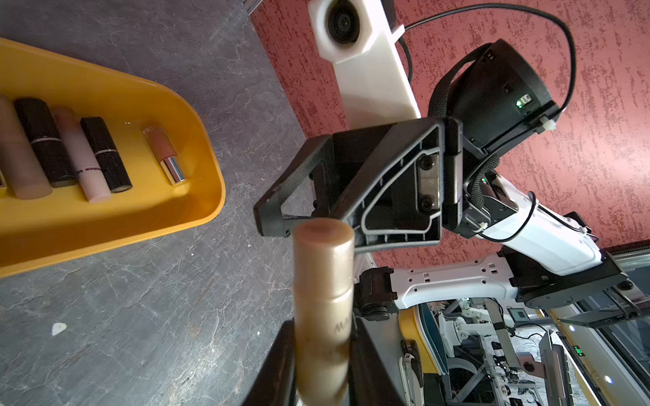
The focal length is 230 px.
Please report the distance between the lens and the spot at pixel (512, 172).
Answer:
60 cm
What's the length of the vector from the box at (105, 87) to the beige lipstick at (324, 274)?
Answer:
31 cm
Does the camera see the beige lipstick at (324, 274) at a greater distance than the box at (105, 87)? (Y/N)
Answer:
N
